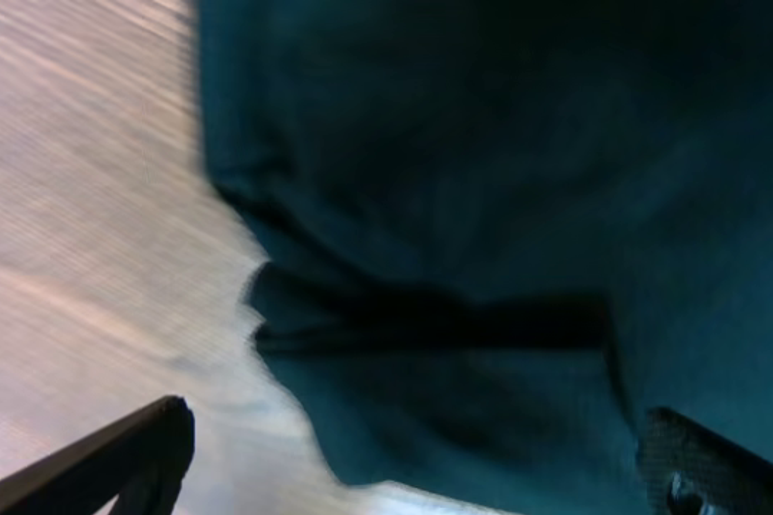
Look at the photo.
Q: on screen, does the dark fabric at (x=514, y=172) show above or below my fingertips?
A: above
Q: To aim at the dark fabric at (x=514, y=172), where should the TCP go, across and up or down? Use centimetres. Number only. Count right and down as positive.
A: (2.6, -3.9)
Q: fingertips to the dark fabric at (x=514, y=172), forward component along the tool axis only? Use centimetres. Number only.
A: 4.9
